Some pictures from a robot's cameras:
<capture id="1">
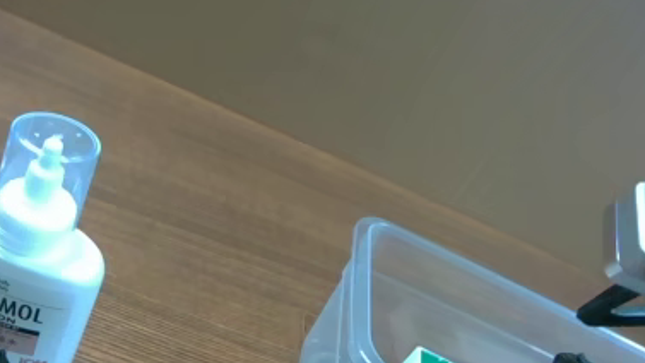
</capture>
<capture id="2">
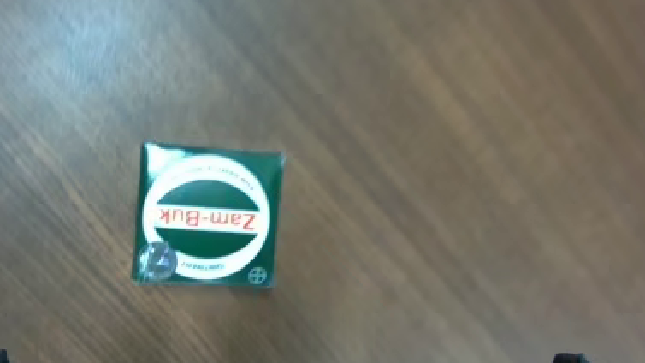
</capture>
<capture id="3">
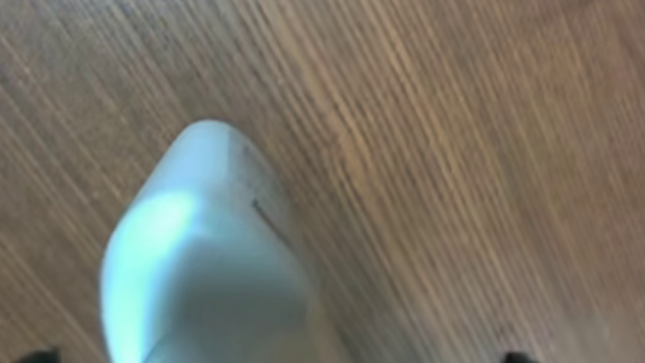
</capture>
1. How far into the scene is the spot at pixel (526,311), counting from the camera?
Approx. 19.9 cm.
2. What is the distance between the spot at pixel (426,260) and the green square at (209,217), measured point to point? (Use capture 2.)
Approx. 12.6 cm.
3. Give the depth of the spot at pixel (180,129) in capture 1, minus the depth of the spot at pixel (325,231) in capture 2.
23.1 cm.
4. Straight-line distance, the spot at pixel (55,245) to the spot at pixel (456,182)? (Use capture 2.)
Approx. 20.9 cm.
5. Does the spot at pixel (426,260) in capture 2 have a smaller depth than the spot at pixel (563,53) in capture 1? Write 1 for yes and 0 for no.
1
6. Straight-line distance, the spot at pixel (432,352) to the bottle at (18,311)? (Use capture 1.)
Approx. 26.3 cm.
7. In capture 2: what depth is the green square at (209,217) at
Approx. 24.8 cm.
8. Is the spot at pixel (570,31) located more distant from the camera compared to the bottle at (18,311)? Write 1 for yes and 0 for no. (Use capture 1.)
1
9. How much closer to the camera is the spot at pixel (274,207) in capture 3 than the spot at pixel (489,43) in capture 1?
41.5 cm.
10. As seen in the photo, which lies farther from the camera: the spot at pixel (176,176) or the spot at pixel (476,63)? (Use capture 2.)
The spot at pixel (476,63).
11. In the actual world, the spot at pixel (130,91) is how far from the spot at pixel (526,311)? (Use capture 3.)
Approx. 15.1 cm.
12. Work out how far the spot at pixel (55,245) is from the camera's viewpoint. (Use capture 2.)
Approx. 25.6 cm.
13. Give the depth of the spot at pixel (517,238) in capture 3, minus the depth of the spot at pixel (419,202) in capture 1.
-46.0 cm.
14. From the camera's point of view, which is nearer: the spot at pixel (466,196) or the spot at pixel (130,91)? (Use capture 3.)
The spot at pixel (130,91).
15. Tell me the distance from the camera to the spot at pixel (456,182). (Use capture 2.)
Approx. 31.0 cm.
